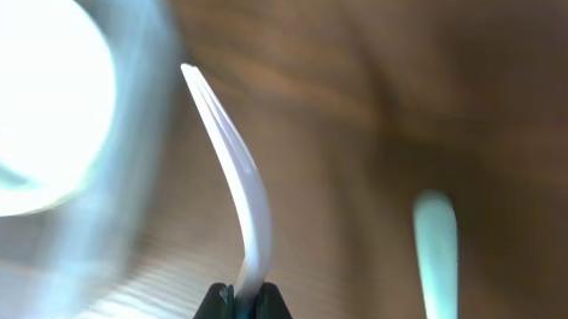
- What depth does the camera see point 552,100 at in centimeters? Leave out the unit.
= 25.3
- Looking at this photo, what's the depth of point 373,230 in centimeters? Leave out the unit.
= 23.8
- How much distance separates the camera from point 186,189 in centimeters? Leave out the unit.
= 23.8
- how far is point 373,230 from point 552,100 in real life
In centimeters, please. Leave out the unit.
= 13.3
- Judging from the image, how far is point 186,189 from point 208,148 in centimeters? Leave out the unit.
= 2.9
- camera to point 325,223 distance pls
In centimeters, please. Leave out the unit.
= 23.8
